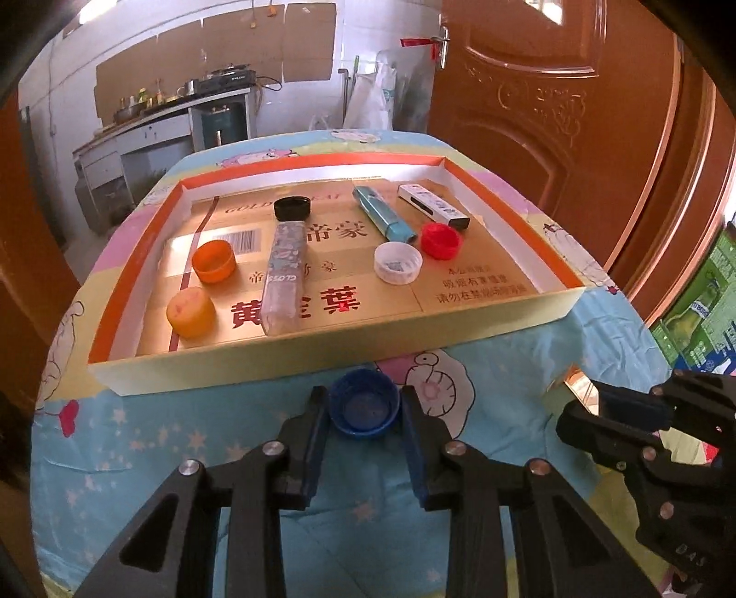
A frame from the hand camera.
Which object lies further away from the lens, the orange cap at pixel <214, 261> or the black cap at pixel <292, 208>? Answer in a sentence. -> When the orange cap at pixel <214, 261> and the black cap at pixel <292, 208> are compared by camera distance, the farther is the black cap.
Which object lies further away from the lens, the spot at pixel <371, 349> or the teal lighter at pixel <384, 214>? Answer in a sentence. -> When the spot at pixel <371, 349> and the teal lighter at pixel <384, 214> are compared by camera distance, the farther is the teal lighter at pixel <384, 214>.
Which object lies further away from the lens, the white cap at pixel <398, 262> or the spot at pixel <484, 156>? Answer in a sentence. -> When the white cap at pixel <398, 262> and the spot at pixel <484, 156> are compared by camera distance, the farther is the spot at pixel <484, 156>.
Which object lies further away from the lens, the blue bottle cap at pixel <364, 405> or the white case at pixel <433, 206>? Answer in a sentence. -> When the blue bottle cap at pixel <364, 405> and the white case at pixel <433, 206> are compared by camera distance, the farther is the white case.
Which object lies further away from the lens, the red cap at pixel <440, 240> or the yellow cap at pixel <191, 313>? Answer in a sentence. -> When the red cap at pixel <440, 240> and the yellow cap at pixel <191, 313> are compared by camera distance, the farther is the red cap.
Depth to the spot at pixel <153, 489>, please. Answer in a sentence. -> The z-distance from the camera to the spot at pixel <153, 489> is 8.5 cm.
